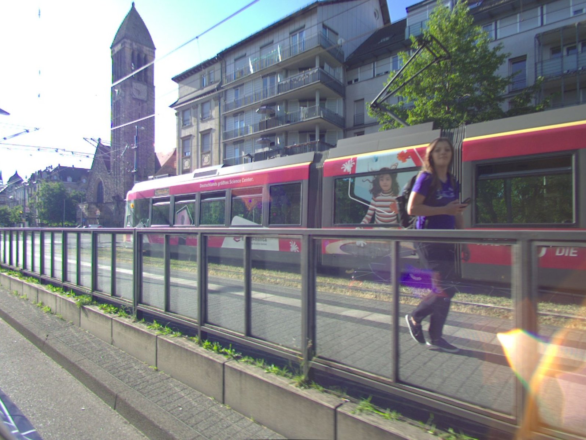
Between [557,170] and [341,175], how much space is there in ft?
14.8

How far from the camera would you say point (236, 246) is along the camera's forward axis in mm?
11676

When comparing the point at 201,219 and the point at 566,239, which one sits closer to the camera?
the point at 566,239

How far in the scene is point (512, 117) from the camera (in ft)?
22.7

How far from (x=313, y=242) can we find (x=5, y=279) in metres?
6.82

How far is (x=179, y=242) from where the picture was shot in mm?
13908

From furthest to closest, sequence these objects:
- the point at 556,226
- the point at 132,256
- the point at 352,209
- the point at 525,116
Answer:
the point at 132,256, the point at 352,209, the point at 525,116, the point at 556,226

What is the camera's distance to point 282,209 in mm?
10384

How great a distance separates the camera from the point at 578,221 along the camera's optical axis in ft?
4.64

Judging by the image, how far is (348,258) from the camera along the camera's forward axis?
29.0 feet

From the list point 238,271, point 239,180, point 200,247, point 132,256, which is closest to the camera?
point 238,271

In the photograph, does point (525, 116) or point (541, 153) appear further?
point (525, 116)

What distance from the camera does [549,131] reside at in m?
6.29

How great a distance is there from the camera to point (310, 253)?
9.67 m

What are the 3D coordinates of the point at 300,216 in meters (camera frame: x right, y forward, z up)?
(0.19, 10.03, 0.10)

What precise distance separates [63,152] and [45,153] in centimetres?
110

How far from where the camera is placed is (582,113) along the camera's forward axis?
613 centimetres

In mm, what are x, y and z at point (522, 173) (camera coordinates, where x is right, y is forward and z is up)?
(4088, 6564, 796)

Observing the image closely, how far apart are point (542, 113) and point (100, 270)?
9062 mm

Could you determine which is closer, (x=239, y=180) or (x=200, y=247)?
(x=239, y=180)

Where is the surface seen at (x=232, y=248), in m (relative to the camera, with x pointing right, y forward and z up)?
(-1.98, 11.84, -0.89)

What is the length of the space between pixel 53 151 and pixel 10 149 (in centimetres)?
228

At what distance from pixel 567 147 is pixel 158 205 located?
13664mm
